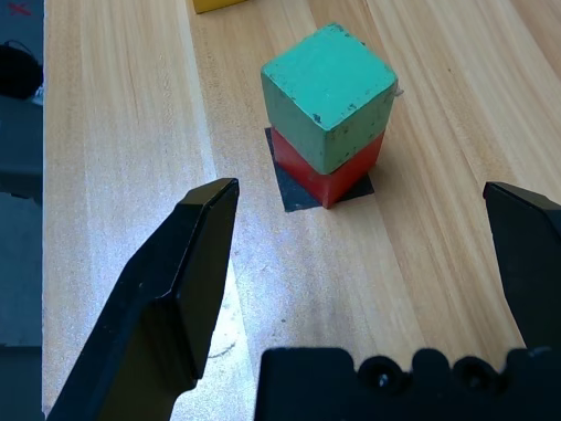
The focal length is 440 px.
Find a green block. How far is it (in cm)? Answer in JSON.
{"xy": [328, 91], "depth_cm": 17.3}
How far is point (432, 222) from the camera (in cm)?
22.6
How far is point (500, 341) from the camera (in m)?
0.195
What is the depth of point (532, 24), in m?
0.290
